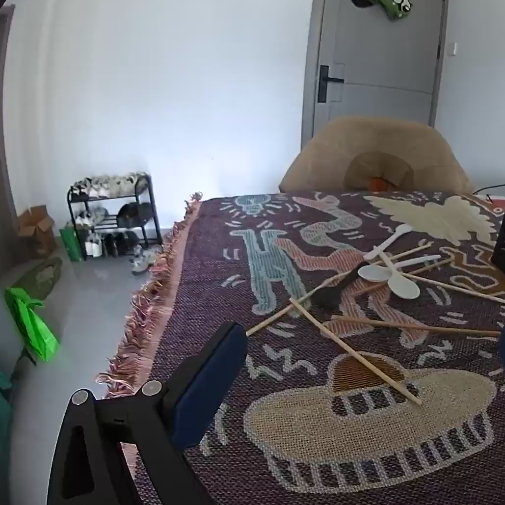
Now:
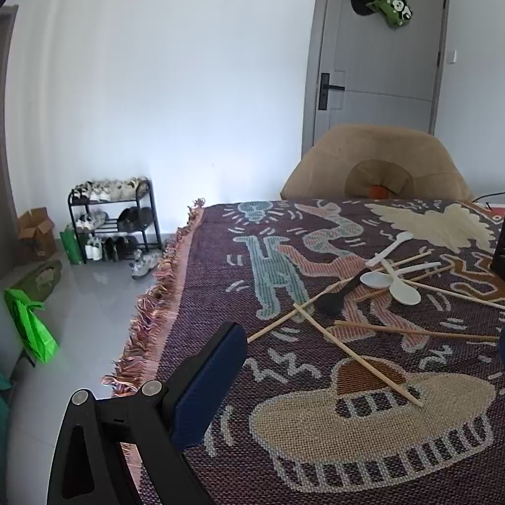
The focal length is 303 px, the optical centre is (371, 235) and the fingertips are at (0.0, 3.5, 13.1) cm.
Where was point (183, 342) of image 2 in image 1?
[178, 338]
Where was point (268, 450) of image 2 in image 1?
[262, 450]
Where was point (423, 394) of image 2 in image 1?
[421, 391]
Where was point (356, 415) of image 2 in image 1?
[352, 413]
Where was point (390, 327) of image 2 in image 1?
[389, 322]
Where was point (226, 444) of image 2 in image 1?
[220, 443]
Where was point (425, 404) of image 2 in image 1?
[424, 402]
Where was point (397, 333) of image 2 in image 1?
[396, 328]
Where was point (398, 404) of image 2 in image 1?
[396, 402]
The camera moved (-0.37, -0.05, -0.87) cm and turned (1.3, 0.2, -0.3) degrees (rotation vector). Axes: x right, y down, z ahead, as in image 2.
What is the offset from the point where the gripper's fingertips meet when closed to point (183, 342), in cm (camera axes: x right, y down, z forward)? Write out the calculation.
In image 1: (178, 338)
Lens distortion: too large to triangulate
Estimated depth ≈ 26.2 cm
Right of the camera ≈ -20.0 cm
Down from the camera ≈ 11.4 cm
From the fingertips = (right, down, depth) - fingertips = (-20.0, 11.4, 26.2) - (0.0, 3.5, 13.1) = (-20.0, 7.9, 13.1) cm
Between the fingers? no
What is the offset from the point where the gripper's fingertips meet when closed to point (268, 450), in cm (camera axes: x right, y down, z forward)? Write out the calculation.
In image 1: (262, 450)
Lens distortion: too large to triangulate
Estimated depth ≈ 18.0 cm
Right of the camera ≈ -8.0 cm
Down from the camera ≈ 16.7 cm
From the fingertips = (right, down, depth) - fingertips = (-8.0, 16.7, 18.0) - (0.0, 3.5, 13.1) = (-8.0, 13.2, 4.9) cm
Between the fingers? no
